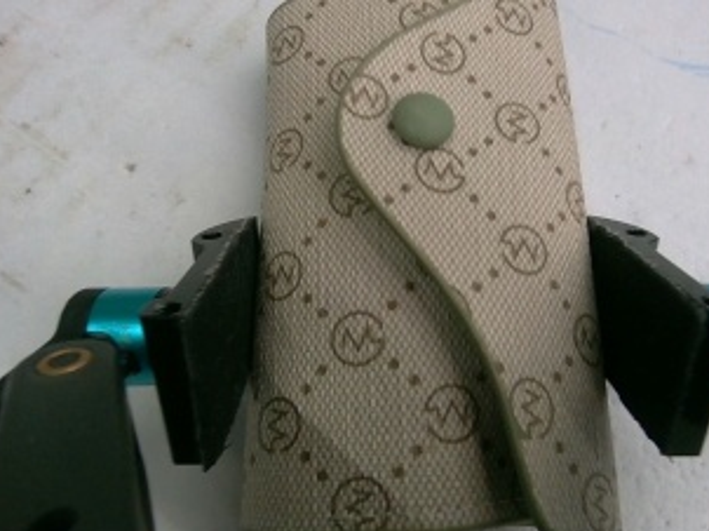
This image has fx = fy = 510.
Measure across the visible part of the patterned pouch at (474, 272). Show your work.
Real size ~ 5.5 cm
Endpoints: (261, 272), (590, 272)
Apparent size = 590 - 261 = 329 px
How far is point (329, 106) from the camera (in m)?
0.089
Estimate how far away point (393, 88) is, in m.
0.084
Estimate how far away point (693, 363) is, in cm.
6.8
